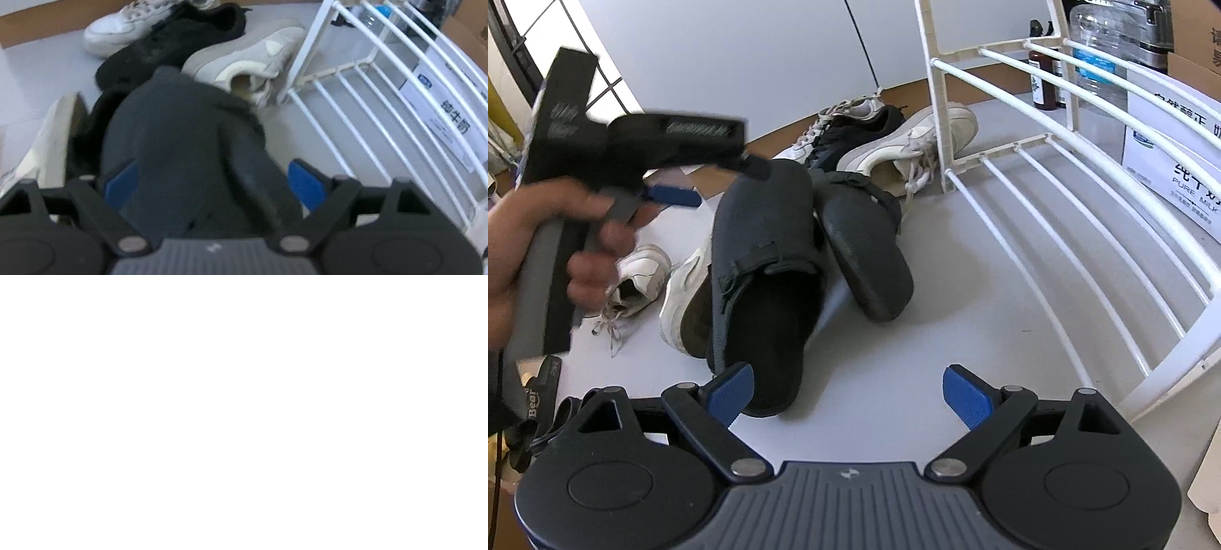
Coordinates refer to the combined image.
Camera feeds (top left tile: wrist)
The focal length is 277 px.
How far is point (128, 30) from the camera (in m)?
0.483
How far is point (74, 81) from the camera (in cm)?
45.9
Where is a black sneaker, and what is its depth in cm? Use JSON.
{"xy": [175, 43], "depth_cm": 42.6}
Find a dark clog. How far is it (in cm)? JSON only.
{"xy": [190, 151], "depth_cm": 23.2}
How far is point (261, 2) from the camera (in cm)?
70.4
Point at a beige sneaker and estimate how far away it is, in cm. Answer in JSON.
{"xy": [254, 58], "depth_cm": 41.7}
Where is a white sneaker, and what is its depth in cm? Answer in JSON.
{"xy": [149, 17], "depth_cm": 48.1}
